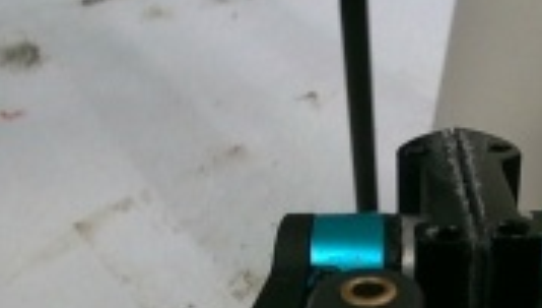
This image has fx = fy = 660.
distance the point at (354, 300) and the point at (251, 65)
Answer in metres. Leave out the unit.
0.292
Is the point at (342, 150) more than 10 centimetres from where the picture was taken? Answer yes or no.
yes
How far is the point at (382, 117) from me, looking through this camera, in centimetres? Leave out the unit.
30.3
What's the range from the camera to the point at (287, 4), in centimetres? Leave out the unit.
40.0
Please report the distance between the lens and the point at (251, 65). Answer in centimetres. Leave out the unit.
34.8
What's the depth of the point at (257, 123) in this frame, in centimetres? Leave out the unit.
30.8
